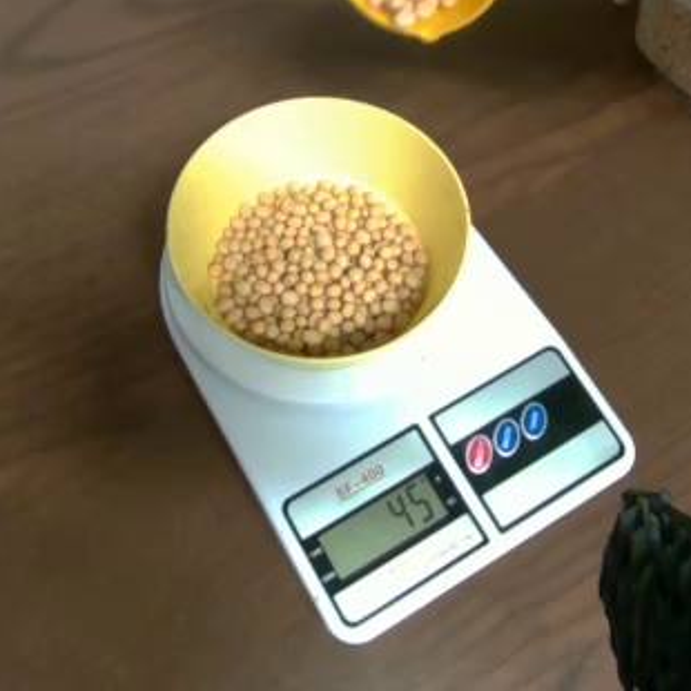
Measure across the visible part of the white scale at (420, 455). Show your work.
Physical size ≈ 15.2 cm
Opposite edges: (240, 463), (525, 292)
Apparent size = √((525 - 240)² + (463 - 292)²) = 332 px
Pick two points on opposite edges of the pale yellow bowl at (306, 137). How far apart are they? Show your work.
Physical size ≈ 11.8 cm
Opposite edges: (208, 140), (429, 317)
Apparent size = √((429 - 208)² + (317 - 140)²) = 283 px
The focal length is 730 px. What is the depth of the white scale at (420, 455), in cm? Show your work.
Distance = focal length · physical size / apparent size = 730 · 15.2 / 332 = 33.4 cm
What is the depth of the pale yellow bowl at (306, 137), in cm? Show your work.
Distance = focal length · physical size / apparent size = 730 · 11.8 / 283 = 30.4 cm
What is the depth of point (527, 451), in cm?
30.9
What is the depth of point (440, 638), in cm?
29.3
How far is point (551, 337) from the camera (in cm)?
32.7
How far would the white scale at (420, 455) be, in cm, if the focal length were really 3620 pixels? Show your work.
Distance = focal length · physical size / apparent size = 3620 · 15.2 / 332 = 165.7 cm
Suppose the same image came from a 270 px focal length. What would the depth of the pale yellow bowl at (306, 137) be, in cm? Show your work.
Distance = focal length · physical size / apparent size = 270 · 11.8 / 283 = 11.3 cm
